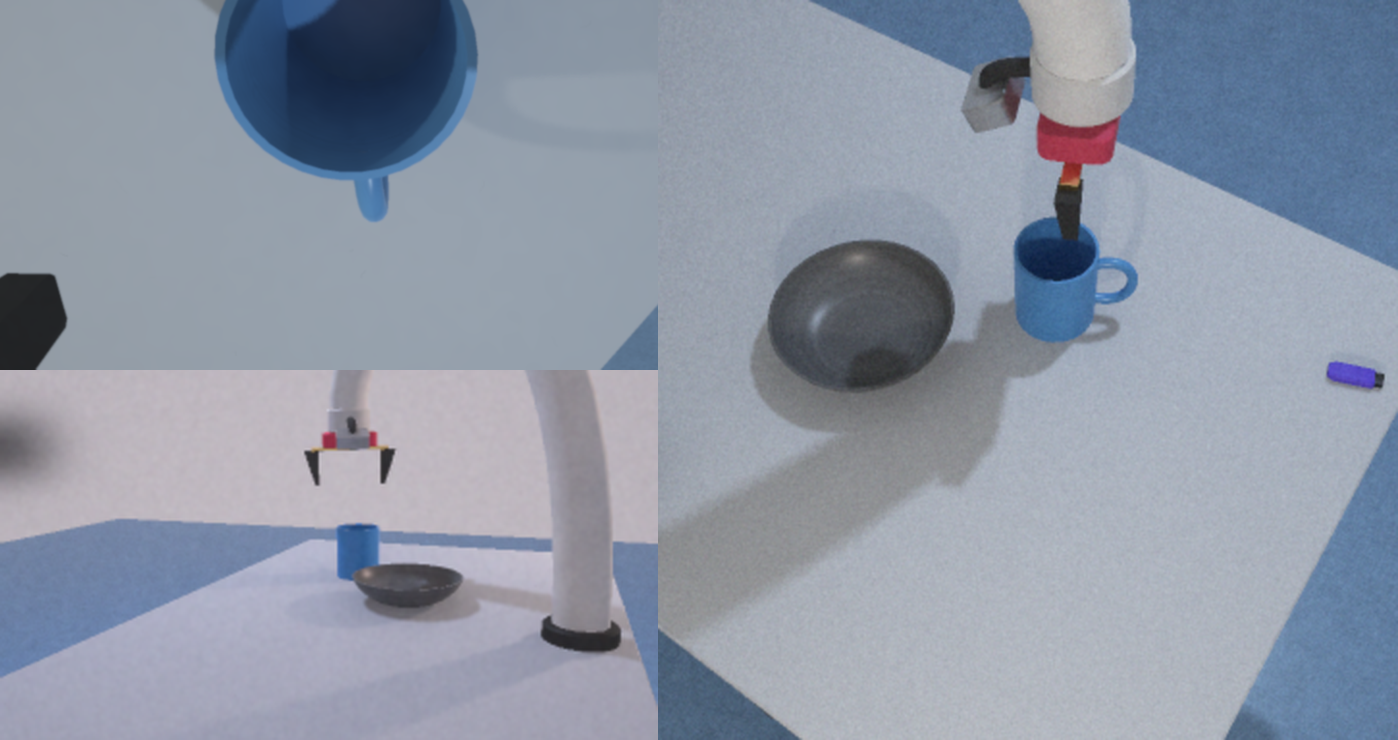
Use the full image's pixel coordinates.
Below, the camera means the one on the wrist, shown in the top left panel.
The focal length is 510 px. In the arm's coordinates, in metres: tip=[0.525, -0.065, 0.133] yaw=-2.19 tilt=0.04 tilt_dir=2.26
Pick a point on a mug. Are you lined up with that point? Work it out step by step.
Mug: at (347, 53)
Where the gripper would land: (387, 44)
Offset right in the image ~ -0.018 m
Offset up in the image ~ -0.004 m
Image right, in the arm's axes = (cos(yaw), sin(yaw)) = (cos(-2.19), sin(-2.19)) = (-0.580, -0.814)
Image up, in the arm's axes = (-sin(yaw), cos(yaw)) = (0.814, -0.580)
Move = offset right * image right + offset up * image up = -0.018 * (-0.580, -0.814) + (-0.004) * (0.814, -0.580) = (0.007, 0.017) m
New position = tip + move = (0.525, -0.065) + (0.007, 0.017) = (0.532, -0.048) m
Length of the move = sqrt(0.007**2 + 0.017**2) = 0.018 m
Lined up (within 0.02 m)? 0.018 < 0.02, so yes
